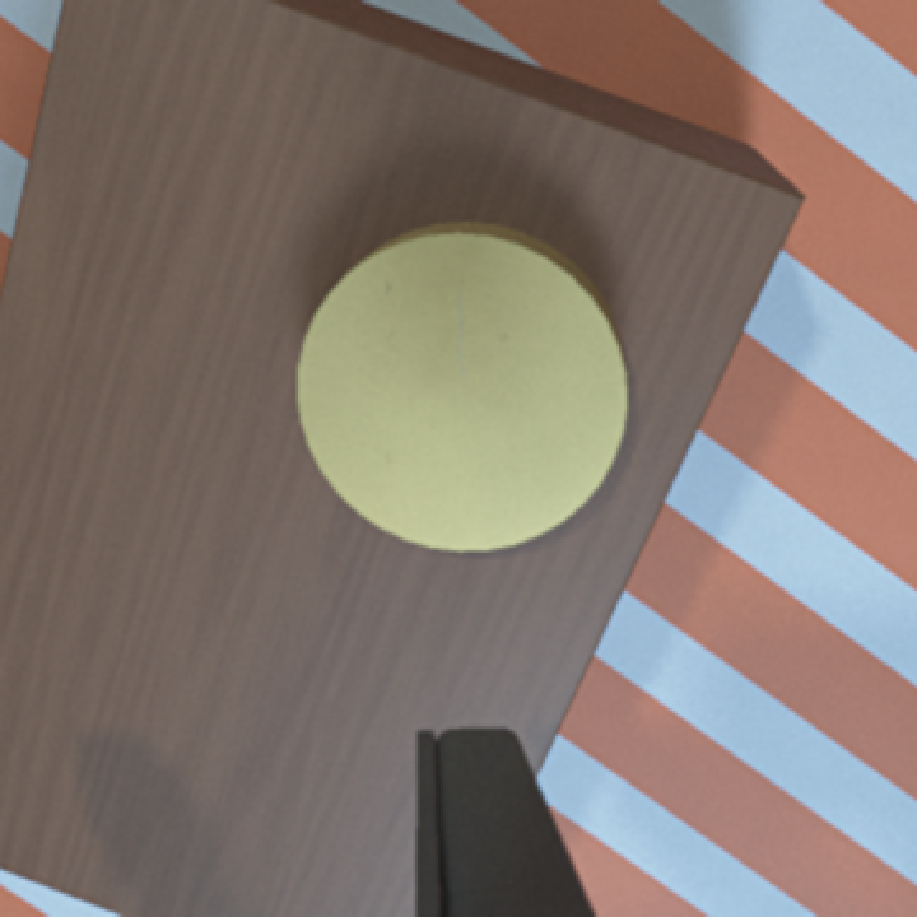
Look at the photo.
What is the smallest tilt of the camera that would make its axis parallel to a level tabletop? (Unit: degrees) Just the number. 69
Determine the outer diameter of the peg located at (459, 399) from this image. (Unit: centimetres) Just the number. 4.3
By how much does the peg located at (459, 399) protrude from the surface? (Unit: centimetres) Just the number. 0.9
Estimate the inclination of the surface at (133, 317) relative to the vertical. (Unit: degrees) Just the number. 90
